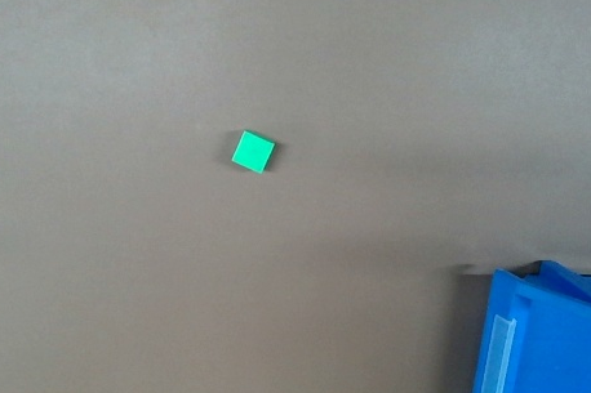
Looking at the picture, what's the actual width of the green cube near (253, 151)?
3.7 cm
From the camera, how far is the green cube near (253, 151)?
55.1 cm
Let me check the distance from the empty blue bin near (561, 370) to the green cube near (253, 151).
47.6 cm
